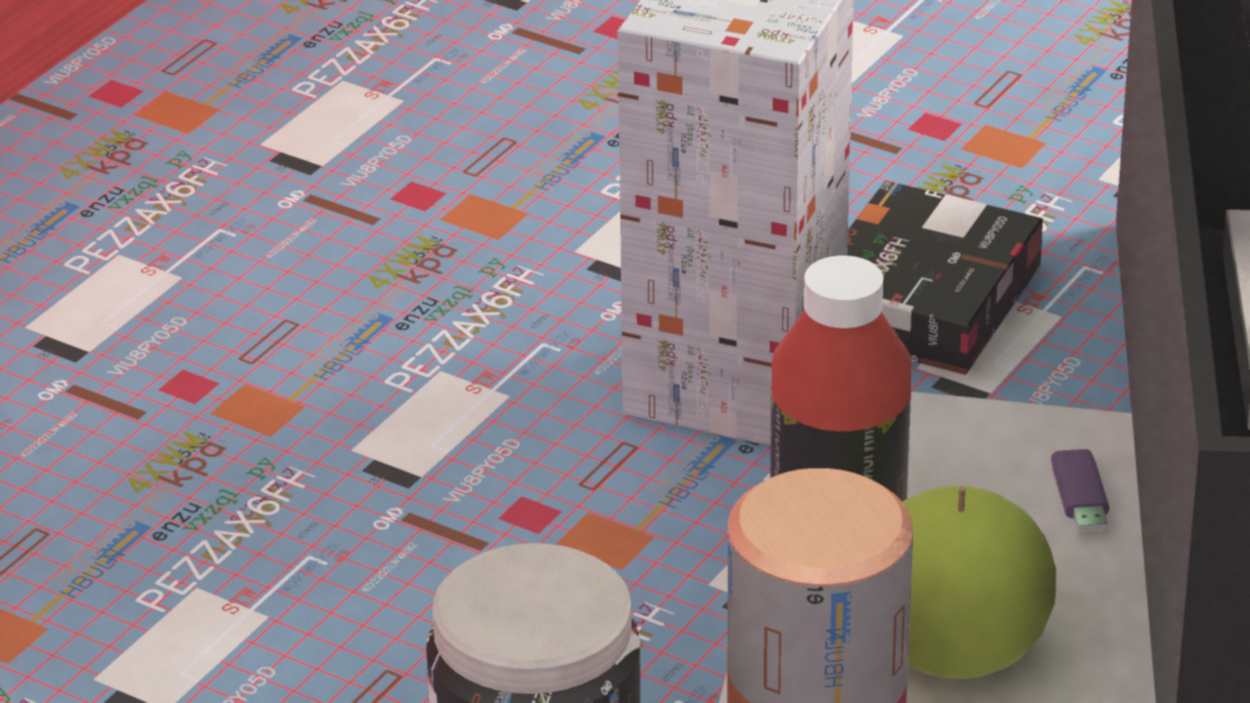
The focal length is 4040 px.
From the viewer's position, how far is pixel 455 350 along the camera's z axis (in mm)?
1739

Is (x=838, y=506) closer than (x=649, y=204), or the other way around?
(x=838, y=506)

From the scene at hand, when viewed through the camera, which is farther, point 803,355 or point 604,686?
point 803,355

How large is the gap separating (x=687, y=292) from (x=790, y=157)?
8.6cm

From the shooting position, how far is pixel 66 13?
1930 mm

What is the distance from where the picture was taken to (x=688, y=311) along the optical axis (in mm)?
1653

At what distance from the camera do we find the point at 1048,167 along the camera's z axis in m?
1.85

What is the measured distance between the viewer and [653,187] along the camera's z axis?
162.5cm

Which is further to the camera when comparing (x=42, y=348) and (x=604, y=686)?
(x=42, y=348)

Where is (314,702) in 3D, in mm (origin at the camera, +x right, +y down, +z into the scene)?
(-119, 134, 1549)

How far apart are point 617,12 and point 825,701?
0.61 metres

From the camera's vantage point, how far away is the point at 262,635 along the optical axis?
1.58 metres

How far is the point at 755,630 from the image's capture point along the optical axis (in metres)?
1.44

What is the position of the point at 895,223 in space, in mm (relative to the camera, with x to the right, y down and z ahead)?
(119, -56, 1768)

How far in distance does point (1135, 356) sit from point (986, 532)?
191mm

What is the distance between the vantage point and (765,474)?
1.66 metres

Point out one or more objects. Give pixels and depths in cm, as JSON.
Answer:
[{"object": "jar", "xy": [533, 631], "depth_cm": 141.5}, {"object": "plug", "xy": [1081, 489], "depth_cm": 163.9}]

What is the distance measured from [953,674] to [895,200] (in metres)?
0.31
